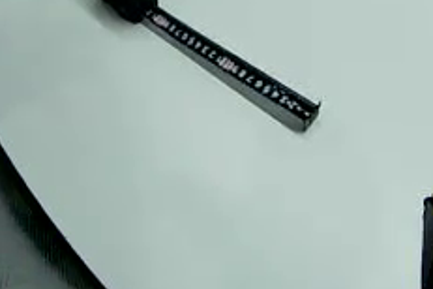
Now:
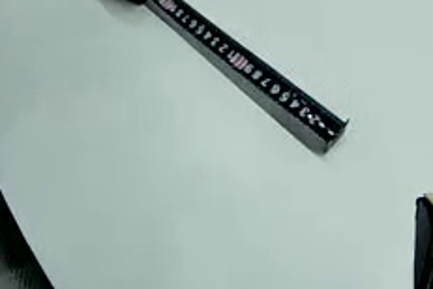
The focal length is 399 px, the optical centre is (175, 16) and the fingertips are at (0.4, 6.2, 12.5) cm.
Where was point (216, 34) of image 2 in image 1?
[205, 43]
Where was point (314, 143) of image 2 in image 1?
[295, 124]
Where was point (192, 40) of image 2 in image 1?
[185, 50]
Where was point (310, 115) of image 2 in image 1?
[289, 101]
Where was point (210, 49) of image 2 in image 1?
[202, 56]
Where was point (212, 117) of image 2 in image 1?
[208, 112]
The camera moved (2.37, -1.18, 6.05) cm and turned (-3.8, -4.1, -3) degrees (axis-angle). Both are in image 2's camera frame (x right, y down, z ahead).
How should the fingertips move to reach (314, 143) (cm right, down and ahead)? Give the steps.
In image 1: (295, 124)
Lens distortion: large, but it mostly cancels out here
With the camera's turn undone = (295, 124) rotated by (3.8, 4.1, 3) degrees = (319, 105)
Disparity in y = 105 − 143 = -38 px
Pixels from centre = 105 − 16 = 89 px
Depth = (focal length × move down − pixels from centre × move ahead) ÷ disparity = (399 × (-1.18) − 89 × 6.05) ÷ (-38) = (-470.82 − 538.45) ÷ (-38) = -1009.27 ÷ (-38) = 26.6 cm
Right of the camera ≈ 10.0 cm
Down from the camera ≈ 9.1 cm
From the fingertips = (right, down, depth) − fingertips = (10.0, 9.1, 26.6) − (0.4, 6.2, 12.5) = (9.6, 2.9, 14.1) cm
Would closing now pinch that exact spot? no
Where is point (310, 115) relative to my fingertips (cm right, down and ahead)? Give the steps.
In image 1: (289, 101)
Lens distortion: large, but it mostly cancels out here
With the camera's turn undone = (289, 101) rotated by (3.8, 4.1, 3) degrees = (315, 82)
Disparity in y = 82 − 115 = -33 px
Pixels from centre = 82 − 16 = 66 px
Depth = (focal length × move down − pixels from centre × move ahead) ÷ disparity = (399 × (-1.18) − 66 × 6.05) ÷ (-33) = (-470.82 − 399.3) ÷ (-33) = -870.12 ÷ (-33) = 26.4 cm
Right of the camera ≈ 9.5 cm
Down from the camera ≈ 6.9 cm
From the fingertips = (right, down, depth) − fingertips = (9.5, 6.9, 26.4) − (0.4, 6.2, 12.5) = (9.1, 0.7, 13.9) cm
Would closing now pinch that exact spot? no
